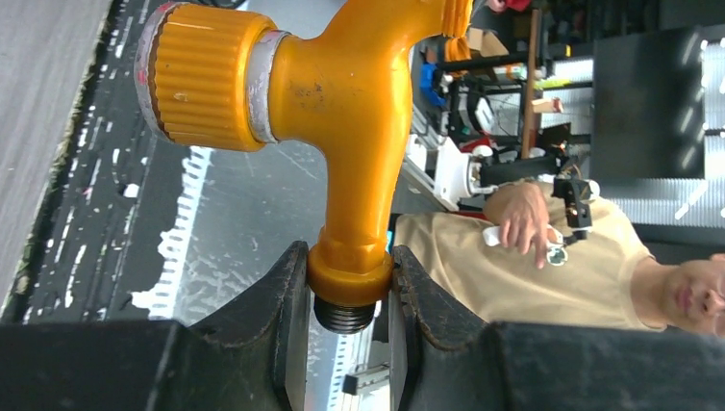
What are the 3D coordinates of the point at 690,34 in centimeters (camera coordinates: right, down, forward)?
(244.8, -127.7, 312.6)

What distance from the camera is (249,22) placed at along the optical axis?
98mm

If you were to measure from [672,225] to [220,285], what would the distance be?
3662 millimetres

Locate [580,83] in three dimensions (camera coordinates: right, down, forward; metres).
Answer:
(1.695, -0.952, 3.254)

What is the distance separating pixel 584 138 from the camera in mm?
3263

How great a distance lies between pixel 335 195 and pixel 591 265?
890 millimetres

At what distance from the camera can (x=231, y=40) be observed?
0.314 ft

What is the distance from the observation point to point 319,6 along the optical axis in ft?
2.014

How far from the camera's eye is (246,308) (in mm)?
86

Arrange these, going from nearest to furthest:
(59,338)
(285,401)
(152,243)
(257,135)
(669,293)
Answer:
1. (59,338)
2. (285,401)
3. (257,135)
4. (152,243)
5. (669,293)

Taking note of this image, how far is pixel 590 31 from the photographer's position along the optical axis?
423.2 cm

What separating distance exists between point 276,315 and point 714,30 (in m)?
4.656

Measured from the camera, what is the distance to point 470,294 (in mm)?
923

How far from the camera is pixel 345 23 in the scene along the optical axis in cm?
9.7

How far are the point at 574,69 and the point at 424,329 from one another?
3.750 meters

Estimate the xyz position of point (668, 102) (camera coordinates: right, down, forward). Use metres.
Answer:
(2.250, -0.757, 3.078)

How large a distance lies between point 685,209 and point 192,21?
12.719 ft

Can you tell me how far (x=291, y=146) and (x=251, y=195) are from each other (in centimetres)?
10.2

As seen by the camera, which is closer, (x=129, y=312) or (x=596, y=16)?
(x=129, y=312)

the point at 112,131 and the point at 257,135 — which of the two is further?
the point at 112,131

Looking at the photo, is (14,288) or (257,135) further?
(14,288)

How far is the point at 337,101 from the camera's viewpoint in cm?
10.1

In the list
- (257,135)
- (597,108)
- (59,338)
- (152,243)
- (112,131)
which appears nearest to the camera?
(59,338)
